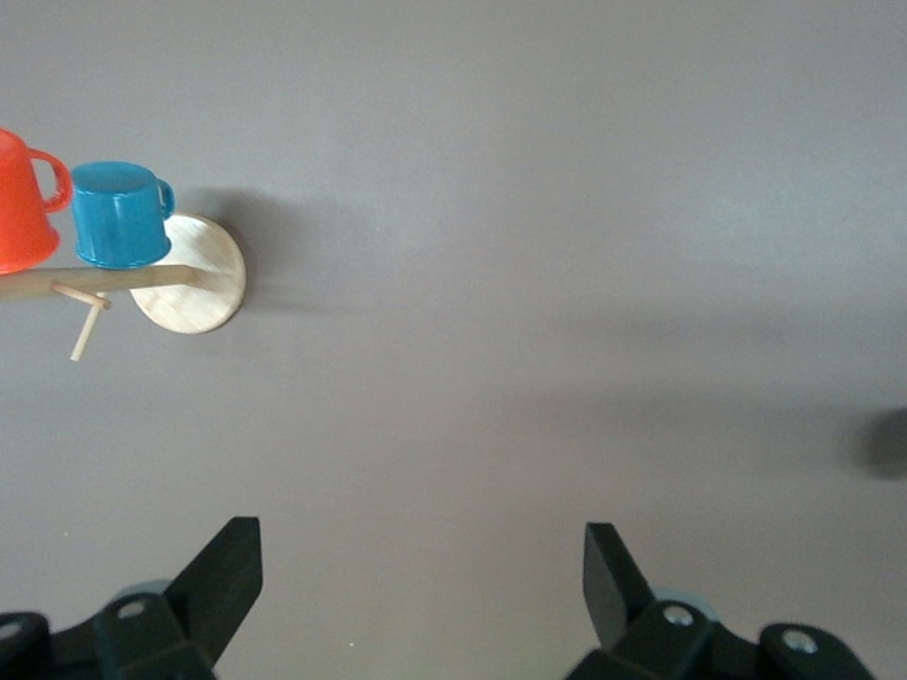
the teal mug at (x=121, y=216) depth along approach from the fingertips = 282 millimetres.
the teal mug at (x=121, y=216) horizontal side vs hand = Left.
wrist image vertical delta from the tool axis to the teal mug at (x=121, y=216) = Up: 142 millimetres.
